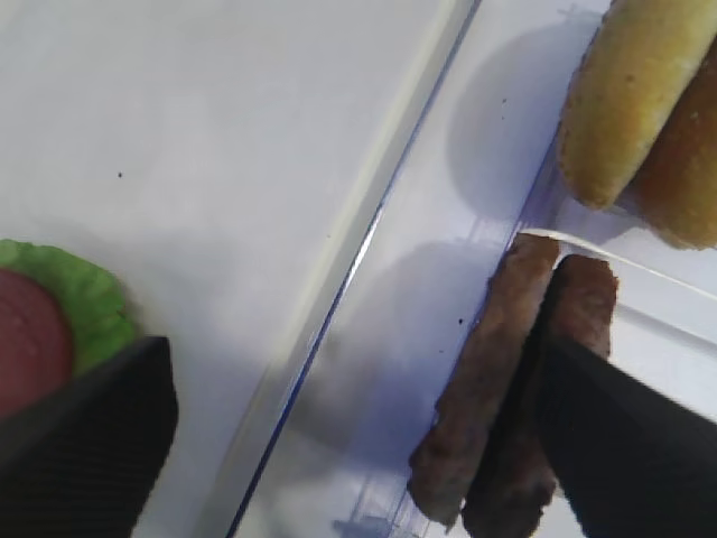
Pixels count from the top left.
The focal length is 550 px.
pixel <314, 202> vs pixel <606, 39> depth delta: 9.2 cm
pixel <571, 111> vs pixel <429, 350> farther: pixel <429, 350>
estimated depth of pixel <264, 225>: 24.5 cm
